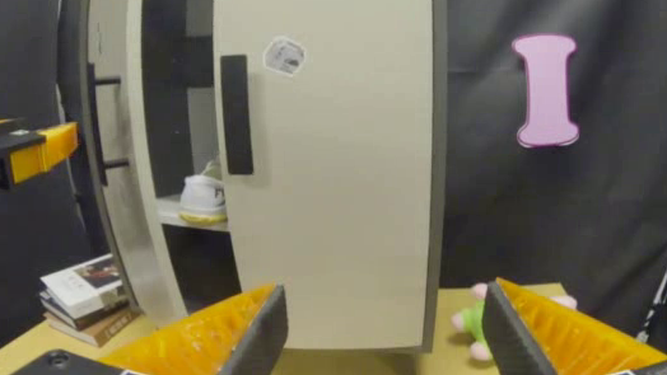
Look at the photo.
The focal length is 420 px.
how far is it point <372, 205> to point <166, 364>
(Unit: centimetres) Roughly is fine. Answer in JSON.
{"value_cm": 40}
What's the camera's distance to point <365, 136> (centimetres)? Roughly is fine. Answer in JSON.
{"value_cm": 46}
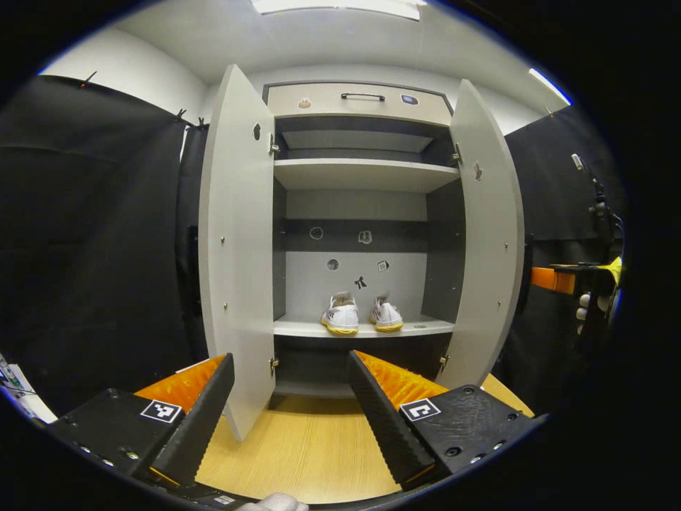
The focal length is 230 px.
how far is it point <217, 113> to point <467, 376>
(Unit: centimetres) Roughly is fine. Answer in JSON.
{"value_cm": 69}
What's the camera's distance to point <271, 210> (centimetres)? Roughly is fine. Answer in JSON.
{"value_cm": 45}
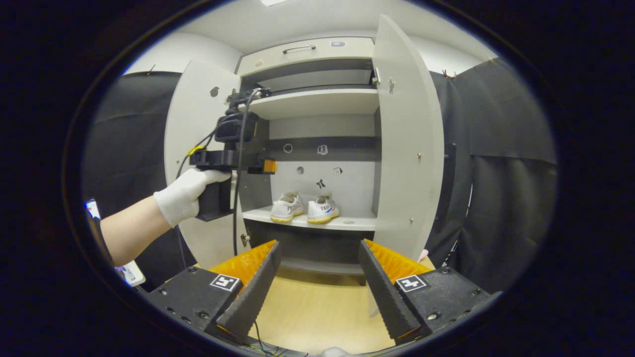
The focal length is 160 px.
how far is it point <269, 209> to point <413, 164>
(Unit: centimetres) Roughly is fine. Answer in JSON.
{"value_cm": 59}
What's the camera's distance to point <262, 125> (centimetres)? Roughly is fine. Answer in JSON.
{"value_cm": 64}
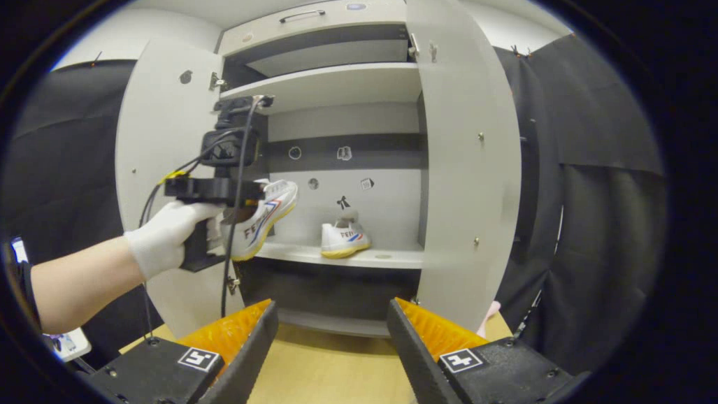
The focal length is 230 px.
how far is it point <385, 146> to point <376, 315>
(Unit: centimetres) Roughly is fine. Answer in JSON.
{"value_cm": 53}
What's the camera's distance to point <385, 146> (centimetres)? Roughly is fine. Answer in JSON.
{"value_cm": 64}
